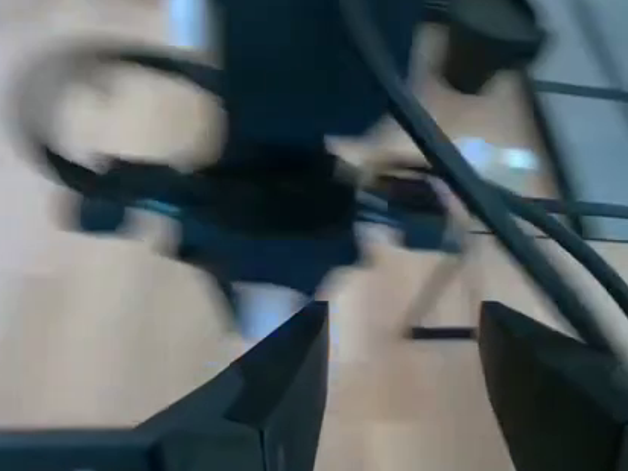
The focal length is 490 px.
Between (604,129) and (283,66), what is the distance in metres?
2.229

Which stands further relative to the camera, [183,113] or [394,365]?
[183,113]

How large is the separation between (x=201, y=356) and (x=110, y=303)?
0.087 metres

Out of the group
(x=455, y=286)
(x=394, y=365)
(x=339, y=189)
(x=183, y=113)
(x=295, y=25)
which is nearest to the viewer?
(x=295, y=25)

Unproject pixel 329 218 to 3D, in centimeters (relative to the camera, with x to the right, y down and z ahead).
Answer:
(0.6, -0.6, 17.7)

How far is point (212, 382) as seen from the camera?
70mm

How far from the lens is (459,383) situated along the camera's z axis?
41.3 centimetres

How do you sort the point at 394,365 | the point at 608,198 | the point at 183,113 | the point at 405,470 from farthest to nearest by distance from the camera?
the point at 608,198 → the point at 183,113 → the point at 394,365 → the point at 405,470

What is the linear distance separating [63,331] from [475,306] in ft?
1.150

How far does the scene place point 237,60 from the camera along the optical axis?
0.445 ft

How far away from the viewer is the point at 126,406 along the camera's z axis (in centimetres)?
37.3

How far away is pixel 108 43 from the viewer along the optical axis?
568 millimetres

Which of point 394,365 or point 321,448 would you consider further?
point 394,365

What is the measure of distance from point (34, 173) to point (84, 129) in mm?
65

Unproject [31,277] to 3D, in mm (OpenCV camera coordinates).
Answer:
(-226, 34, 416)

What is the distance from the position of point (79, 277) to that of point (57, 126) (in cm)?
16.8

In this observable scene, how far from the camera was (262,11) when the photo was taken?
12.7 cm

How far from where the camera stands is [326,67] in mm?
138

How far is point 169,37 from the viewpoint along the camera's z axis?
0.587 m

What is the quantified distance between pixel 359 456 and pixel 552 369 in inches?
13.17

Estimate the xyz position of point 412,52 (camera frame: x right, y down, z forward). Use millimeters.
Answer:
(28, -51, 135)

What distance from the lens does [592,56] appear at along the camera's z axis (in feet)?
7.370

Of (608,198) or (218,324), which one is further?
(608,198)
